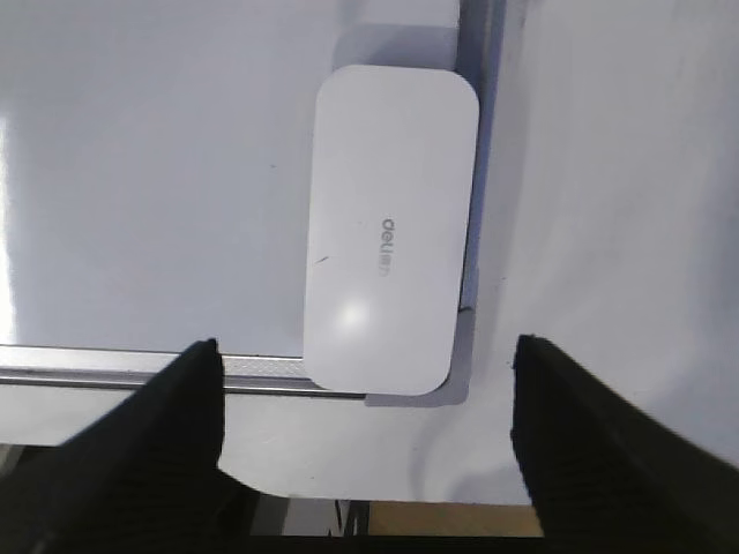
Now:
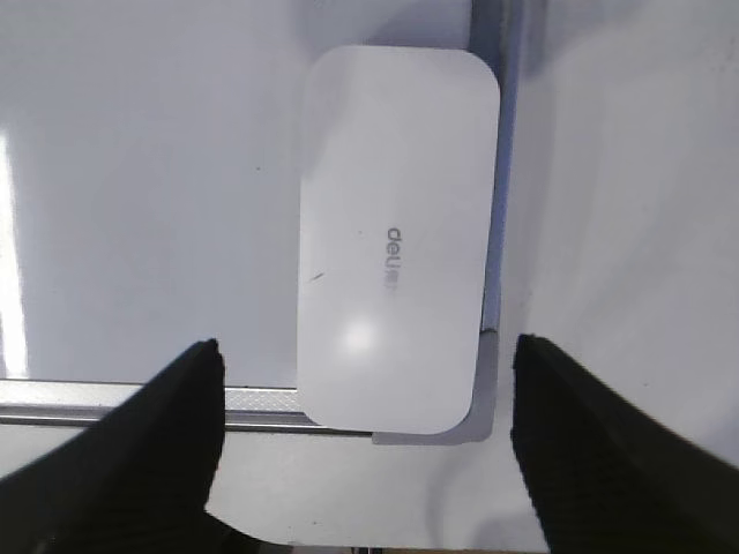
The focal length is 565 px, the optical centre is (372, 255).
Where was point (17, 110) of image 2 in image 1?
[60, 110]
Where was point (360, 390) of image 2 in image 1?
[357, 357]
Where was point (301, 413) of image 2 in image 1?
[307, 379]
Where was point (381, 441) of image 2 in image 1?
[372, 403]
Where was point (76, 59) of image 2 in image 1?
[113, 67]
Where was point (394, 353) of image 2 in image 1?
[386, 326]
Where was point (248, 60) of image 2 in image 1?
[264, 72]
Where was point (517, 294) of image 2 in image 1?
[493, 279]
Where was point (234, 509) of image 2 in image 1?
[242, 465]
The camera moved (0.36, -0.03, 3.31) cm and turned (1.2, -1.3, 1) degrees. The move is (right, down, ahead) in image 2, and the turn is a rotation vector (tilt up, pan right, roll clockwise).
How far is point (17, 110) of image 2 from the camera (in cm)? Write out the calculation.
In image 1: (60, 110)
Lens distortion: small
With the camera's turn undone = (60, 110) rotated by (-1.2, 1.3, -1) degrees = (76, 129)
Parallax in x = 76 - 17 = 59 px
Pixels from centre = 76 - 372 = -296 px
Depth = (focal length × move right - pixels from centre × move ahead) / parallax = (565 × 0.36 - (-296) × 3.31) / 59 = (203.4 - (-979.76)) / 59 = 1183.16 / 59 = 20.1 cm
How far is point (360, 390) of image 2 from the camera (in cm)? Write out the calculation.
In image 1: (357, 357)
Lens distortion: small
With the camera's turn undone = (357, 357) rotated by (-1.2, 1.3, -1) degrees = (372, 369)
Parallax in y = 369 - 390 = -21 px
Pixels from centre = 369 - 255 = 114 px
Depth = (focal length × move down - pixels from centre × move ahead) / parallax = (565 × (-0.03) - 114 × 3.31) / (-21) = (-16.95 - 377.34) / (-21) = -394.29 / (-21) = 18.8 cm
